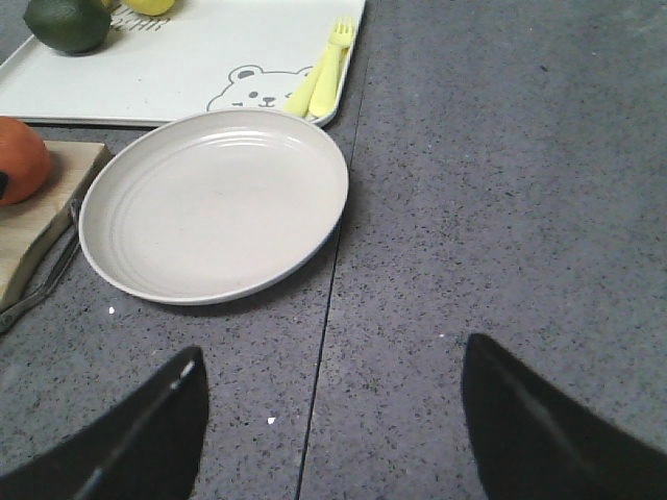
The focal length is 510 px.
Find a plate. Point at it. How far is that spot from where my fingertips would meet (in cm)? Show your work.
Where the fingertips would meet: at (343, 378), depth ≈ 11.7 cm
Plate: at (214, 203), depth ≈ 40.8 cm
Ahead = object depth - fingertip depth = 40.8 - 11.7 = 29.1 cm
Right of the fingertips ≈ -9.5 cm
Down from the fingertips ≈ -5.9 cm
Straight-line distance = √(ahead² + right² + down²) = √(29.1² + (-9.5)² + (-5.9)²) = 31.2 cm
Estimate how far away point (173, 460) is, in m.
0.09
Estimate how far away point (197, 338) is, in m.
0.33
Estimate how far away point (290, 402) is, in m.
0.30
